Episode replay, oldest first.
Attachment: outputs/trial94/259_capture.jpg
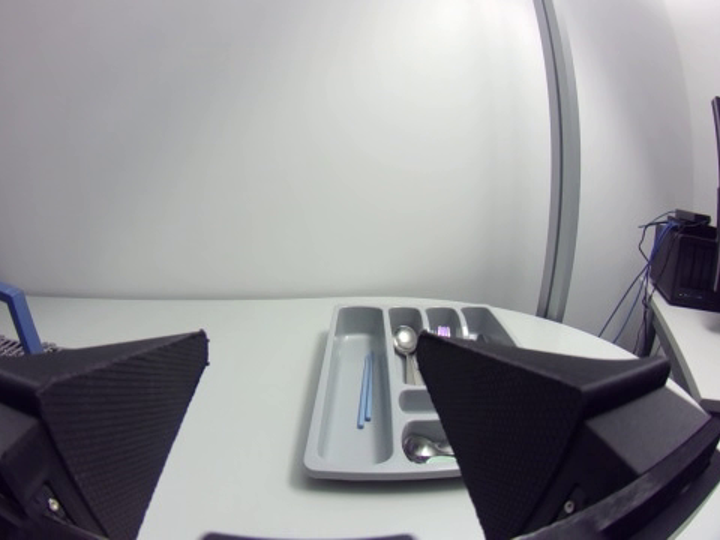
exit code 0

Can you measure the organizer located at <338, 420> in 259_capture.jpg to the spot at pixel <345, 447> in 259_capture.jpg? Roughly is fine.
That's roughly 0.05 m.
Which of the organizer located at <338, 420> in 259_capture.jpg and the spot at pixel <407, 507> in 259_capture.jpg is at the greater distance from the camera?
That's the organizer located at <338, 420> in 259_capture.jpg.
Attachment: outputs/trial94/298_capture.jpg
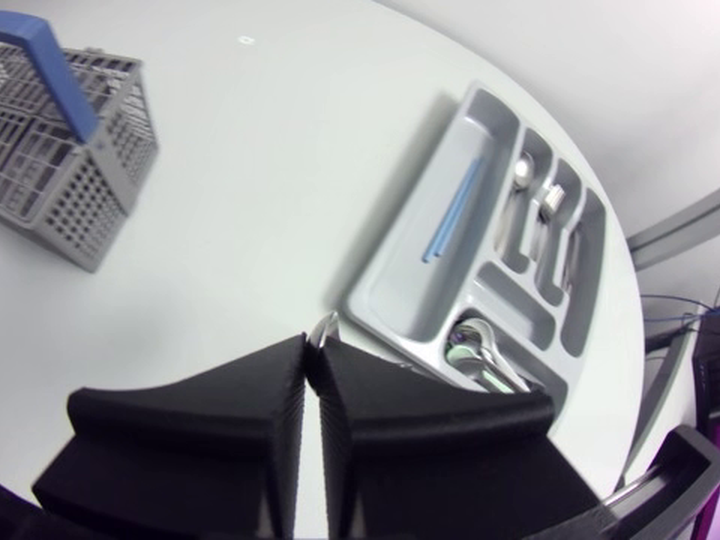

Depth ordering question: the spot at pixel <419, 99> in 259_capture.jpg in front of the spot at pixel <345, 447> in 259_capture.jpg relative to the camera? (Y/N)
N
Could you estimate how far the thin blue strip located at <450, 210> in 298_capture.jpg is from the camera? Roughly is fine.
It's roughly 0.37 m from the lens.
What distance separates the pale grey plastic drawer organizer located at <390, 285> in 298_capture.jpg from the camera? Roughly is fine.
The camera is 0.33 m from the pale grey plastic drawer organizer located at <390, 285> in 298_capture.jpg.
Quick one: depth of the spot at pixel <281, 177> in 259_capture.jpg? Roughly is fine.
Looks like 0.73 m.
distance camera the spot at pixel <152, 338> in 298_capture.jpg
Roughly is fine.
Close to 0.24 m.
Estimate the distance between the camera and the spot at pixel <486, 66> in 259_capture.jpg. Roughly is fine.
0.74 m, roughly.
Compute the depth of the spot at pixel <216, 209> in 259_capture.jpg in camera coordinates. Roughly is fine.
Roughly 0.72 m from the viewpoint.
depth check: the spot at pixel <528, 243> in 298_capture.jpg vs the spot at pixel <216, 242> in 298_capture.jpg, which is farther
The spot at pixel <528, 243> in 298_capture.jpg.
